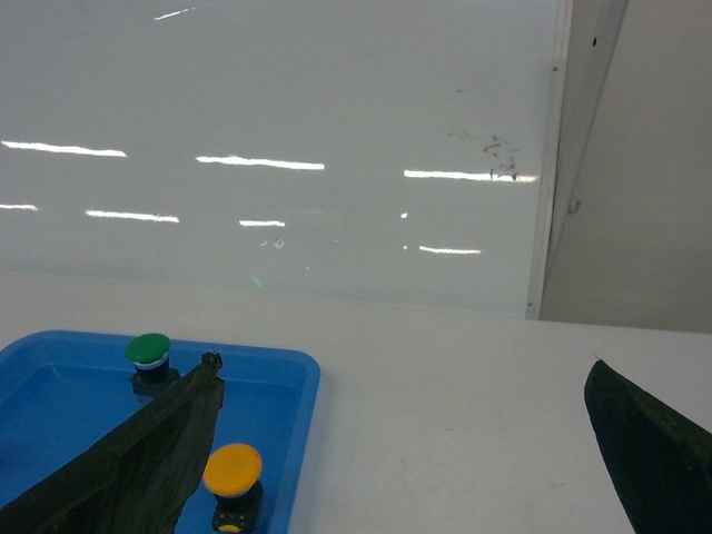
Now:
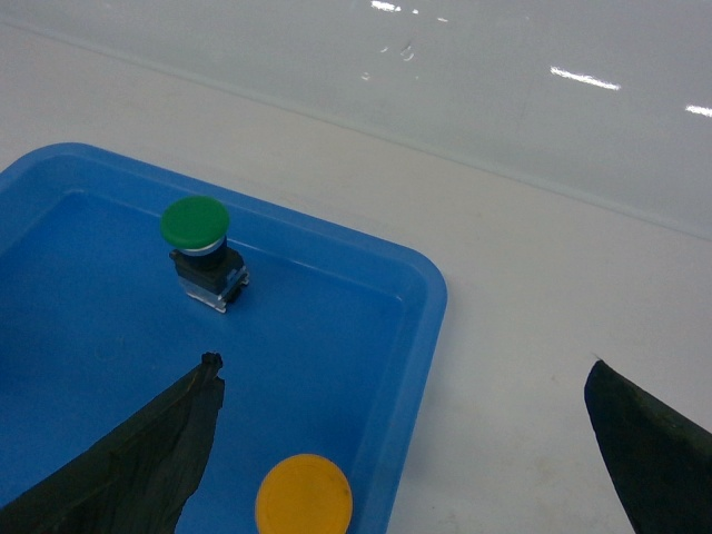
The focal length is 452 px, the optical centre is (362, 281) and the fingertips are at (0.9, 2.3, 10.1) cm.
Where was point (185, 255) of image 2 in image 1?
[141, 370]
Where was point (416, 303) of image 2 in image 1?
[300, 381]
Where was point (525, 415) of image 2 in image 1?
[387, 436]
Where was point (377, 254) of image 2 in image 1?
[270, 357]
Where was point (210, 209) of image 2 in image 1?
[157, 336]
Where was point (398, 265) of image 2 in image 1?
[285, 361]
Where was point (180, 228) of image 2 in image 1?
[138, 349]
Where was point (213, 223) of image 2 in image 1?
[159, 343]
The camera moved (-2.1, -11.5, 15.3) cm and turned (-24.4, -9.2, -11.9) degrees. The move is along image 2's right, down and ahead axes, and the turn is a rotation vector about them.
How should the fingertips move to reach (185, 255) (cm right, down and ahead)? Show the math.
Same point in image 1: (141, 370)
Lens distortion: small
Without the rotation = (141, 370) rotated by (24.4, 9.2, 11.9) degrees = (228, 137)
Parallax in y = 137 - 255 = -118 px
Pixels from centre = 137 - 281 = -144 px
Depth = (focal length * move down - pixels from centre * move ahead) / parallax = (452 * (-11.5) - (-144) * 15.3) / (-118) = (-5198 - (-2203.2)) / (-118) = -2994.8 / (-118) = 25.4 cm
Right of the camera = (x - centre x) * depth / focal length = (185 - 362) * 25.4 / 452 = -9.9 cm
Down from the camera = (y - centre y) * depth / focal length = (255 - 281) * 25.4 / 452 = -1.5 cm
From the fingertips = (right, down, depth) - fingertips = (-9.9, -1.5, 25.4) - (0.9, 2.3, 10.1) = (-10.8, -3.8, 15.3) cm
If I closed now, would that point be between the fingertips? no
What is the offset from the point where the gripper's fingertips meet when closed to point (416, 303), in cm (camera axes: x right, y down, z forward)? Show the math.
Same point in image 1: (300, 381)
Lens distortion: small
Without the rotation = (300, 381) rotated by (24.4, 9.2, 11.9) degrees = (375, 179)
Parallax in y = 179 - 303 = -124 px
Pixels from centre = 179 - 281 = -102 px
Depth = (focal length * move down - pixels from centre * move ahead) / parallax = (452 * (-11.5) - (-102) * 15.3) / (-124) = (-5198 - (-1560.6)) / (-124) = -3637.4 / (-124) = 29.3 cm
Right of the camera = (x - centre x) * depth / focal length = (416 - 362) * 29.3 / 452 = 3.5 cm
Down from the camera = (y - centre y) * depth / focal length = (303 - 281) * 29.3 / 452 = 1.4 cm
From the fingertips = (right, down, depth) - fingertips = (3.5, 1.4, 29.3) - (0.9, 2.3, 10.1) = (2.6, -0.9, 19.2) cm
If I closed now, would that point be between the fingertips? no
